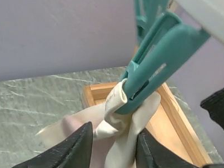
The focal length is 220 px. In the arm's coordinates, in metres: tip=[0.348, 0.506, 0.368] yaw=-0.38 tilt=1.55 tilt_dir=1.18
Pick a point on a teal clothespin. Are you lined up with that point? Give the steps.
Teal clothespin: at (152, 63)
Where the gripper would land, going straight down: (112, 127)
Gap right in the image ≈ 0.006 m
Gap up in the image ≈ -0.003 m
Image right, in the arm's axes = (cos(yaw), sin(yaw)) = (cos(-0.38), sin(-0.38)) = (0.929, -0.371)
Image up, in the arm's axes = (-sin(yaw), cos(yaw)) = (0.371, 0.929)
Move = gap right * image right + gap up * image up = 0.006 * (0.929, -0.371) + (-0.003) * (0.371, 0.929) = (0.004, -0.005) m
Goal = tip + move = (0.348, 0.506) + (0.004, -0.005) = (0.352, 0.501) m
Distance to move = sqrt(0.004^2 + (-0.005)^2) = 0.006 m
Lined up (within 0.02 m)? 0.006 < 0.02, so yes
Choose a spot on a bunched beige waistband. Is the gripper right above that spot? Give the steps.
Bunched beige waistband: at (119, 157)
Where the gripper would land, going straight down: (112, 127)
Gap right in the image ≈ 0.005 m
Gap up in the image ≈ -0.021 m
Image right, in the arm's axes = (cos(yaw), sin(yaw)) = (cos(-0.38), sin(-0.38)) = (0.929, -0.371)
Image up, in the arm's axes = (-sin(yaw), cos(yaw)) = (0.371, 0.929)
Move = gap right * image right + gap up * image up = 0.005 * (0.929, -0.371) + (-0.021) * (0.371, 0.929) = (-0.003, -0.021) m
Goal = tip + move = (0.348, 0.506) + (-0.003, -0.021) = (0.345, 0.485) m
Distance to move = sqrt((-0.003)^2 + (-0.021)^2) = 0.021 m
Lined up (within 0.02 m)? 0.021 >= 0.02, so no
